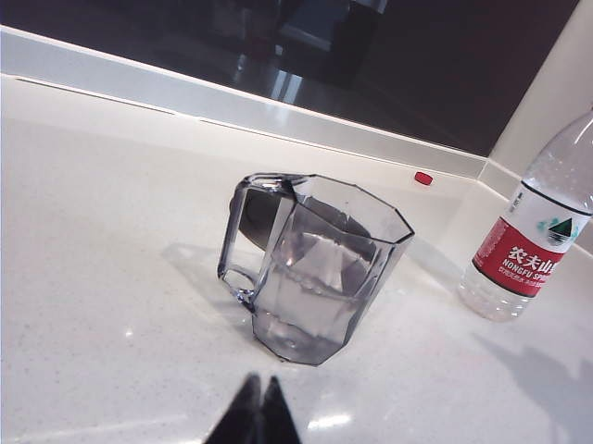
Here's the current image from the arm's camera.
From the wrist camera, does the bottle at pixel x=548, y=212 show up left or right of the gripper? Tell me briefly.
From the hand's current position, the bottle at pixel x=548, y=212 is to the right.

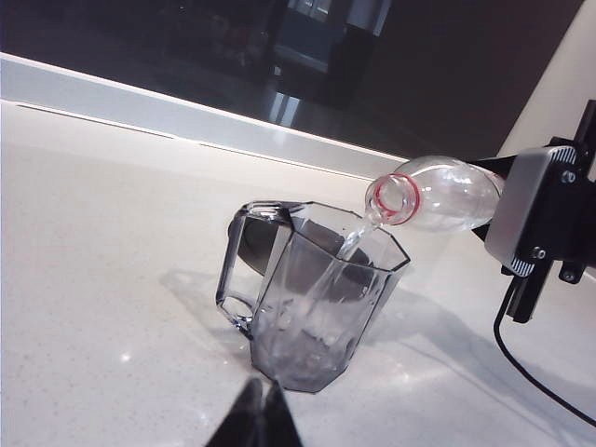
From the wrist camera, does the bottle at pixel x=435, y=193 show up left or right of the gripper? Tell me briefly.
From the hand's current position, the bottle at pixel x=435, y=193 is to the right.

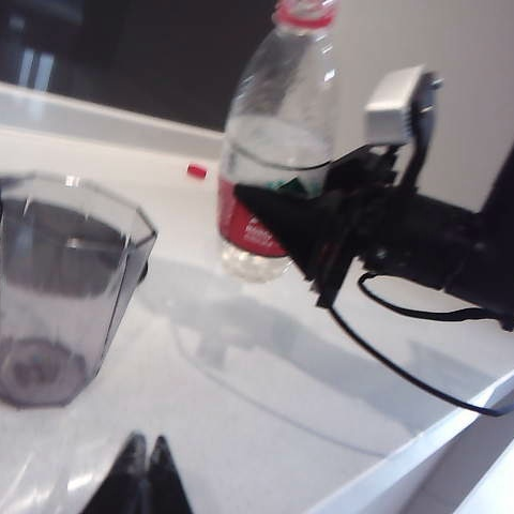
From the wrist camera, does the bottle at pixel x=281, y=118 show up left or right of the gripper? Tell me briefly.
From the hand's current position, the bottle at pixel x=281, y=118 is to the right.

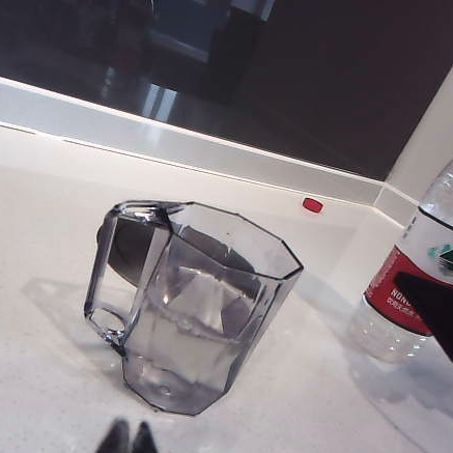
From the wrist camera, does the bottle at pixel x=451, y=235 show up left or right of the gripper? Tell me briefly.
From the hand's current position, the bottle at pixel x=451, y=235 is to the right.

